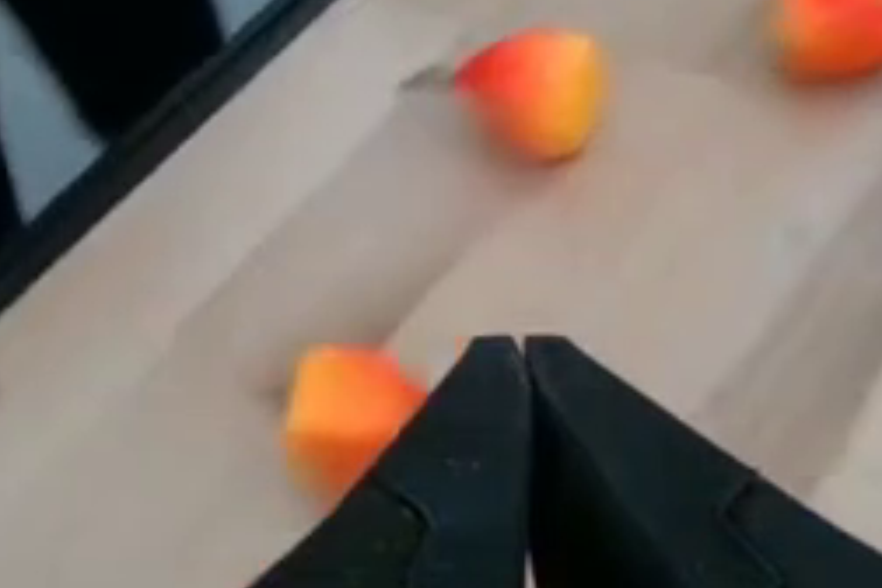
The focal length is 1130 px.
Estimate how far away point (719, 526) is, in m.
0.07
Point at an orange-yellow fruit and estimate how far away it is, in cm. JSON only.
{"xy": [355, 393], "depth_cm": 22.3}
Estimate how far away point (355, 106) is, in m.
0.31
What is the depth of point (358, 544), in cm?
6.5
